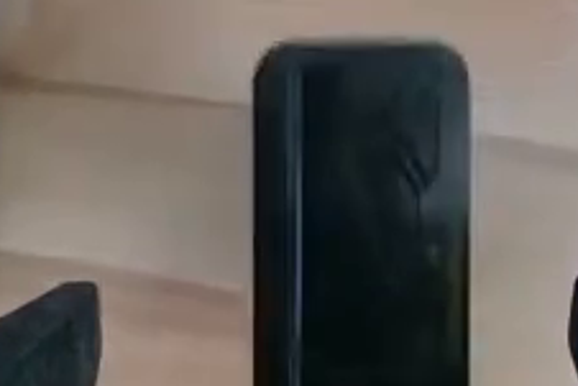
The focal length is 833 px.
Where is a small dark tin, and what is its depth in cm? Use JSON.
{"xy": [364, 236], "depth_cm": 12.0}
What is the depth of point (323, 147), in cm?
12.0
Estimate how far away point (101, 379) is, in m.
0.21
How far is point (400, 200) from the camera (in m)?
0.12
